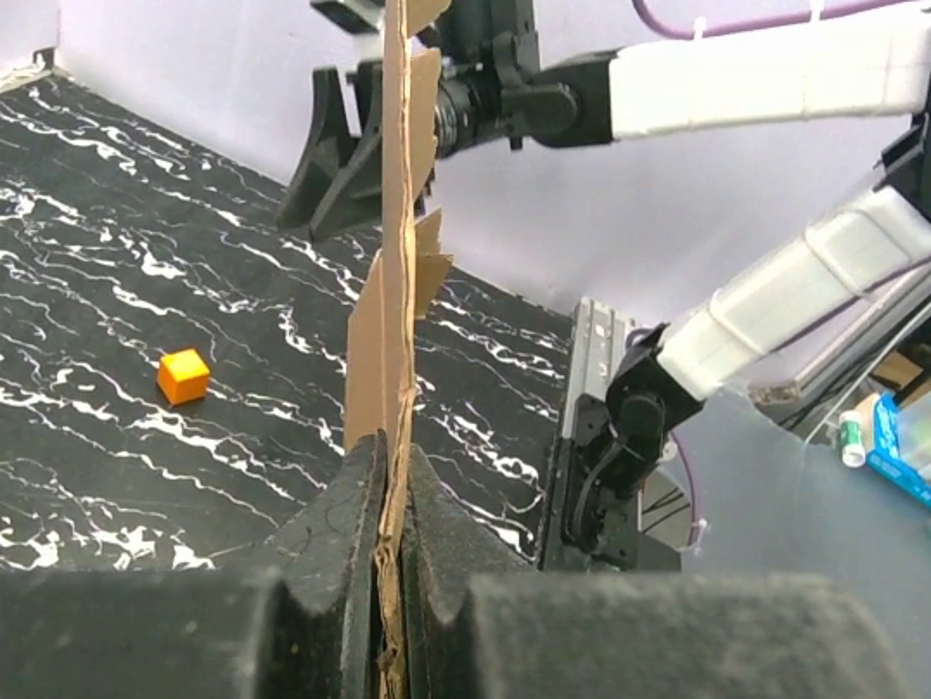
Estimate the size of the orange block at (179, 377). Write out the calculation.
Real size ~ 4.1 cm
Opposite edges: (158, 384), (208, 370)
Size in pixels = sqrt((208 - 158)**2 + (384 - 370)**2) = 52 px
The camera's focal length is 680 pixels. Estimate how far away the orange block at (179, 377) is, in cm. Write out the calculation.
Depth = focal length * real size / size in pixels = 680 * 4.1 / 52 = 53.6 cm
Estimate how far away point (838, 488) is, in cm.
77.2
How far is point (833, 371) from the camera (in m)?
0.80
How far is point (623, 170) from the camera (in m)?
0.76
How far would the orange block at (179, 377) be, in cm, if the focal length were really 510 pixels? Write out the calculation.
Depth = focal length * real size / size in pixels = 510 * 4.1 / 52 = 40.2 cm
